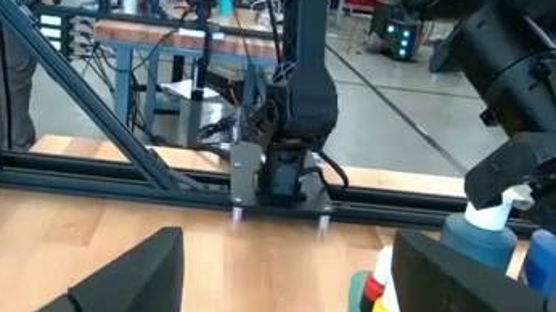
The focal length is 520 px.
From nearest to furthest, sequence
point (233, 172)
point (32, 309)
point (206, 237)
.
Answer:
1. point (32, 309)
2. point (206, 237)
3. point (233, 172)

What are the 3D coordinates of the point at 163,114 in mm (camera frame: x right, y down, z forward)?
(-718, -255, 3212)

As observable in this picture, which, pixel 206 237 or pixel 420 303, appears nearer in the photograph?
pixel 420 303

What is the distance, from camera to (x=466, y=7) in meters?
0.378

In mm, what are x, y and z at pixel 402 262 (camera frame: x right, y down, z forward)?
(24, 21, 103)

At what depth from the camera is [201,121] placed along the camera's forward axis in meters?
2.930

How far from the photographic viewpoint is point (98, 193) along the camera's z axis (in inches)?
24.40

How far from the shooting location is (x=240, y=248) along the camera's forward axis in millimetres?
566

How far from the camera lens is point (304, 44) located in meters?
0.585

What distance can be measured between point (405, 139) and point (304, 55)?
3346 millimetres

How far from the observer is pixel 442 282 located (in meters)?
0.087

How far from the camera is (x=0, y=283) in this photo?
448mm

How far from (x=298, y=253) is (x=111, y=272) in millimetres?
504

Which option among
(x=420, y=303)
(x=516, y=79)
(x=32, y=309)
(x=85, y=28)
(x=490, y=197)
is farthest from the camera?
(x=85, y=28)

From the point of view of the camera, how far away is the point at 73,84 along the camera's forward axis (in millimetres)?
570

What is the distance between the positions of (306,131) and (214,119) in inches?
93.44

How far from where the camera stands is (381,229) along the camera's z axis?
657 mm

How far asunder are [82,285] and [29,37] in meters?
0.551

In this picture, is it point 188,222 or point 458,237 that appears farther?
point 188,222

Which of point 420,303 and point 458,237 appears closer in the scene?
point 420,303

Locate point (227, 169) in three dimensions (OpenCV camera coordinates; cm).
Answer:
(-7.2, 1.9, 72.9)

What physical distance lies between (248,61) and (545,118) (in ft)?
5.142

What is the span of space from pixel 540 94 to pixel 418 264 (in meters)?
0.286
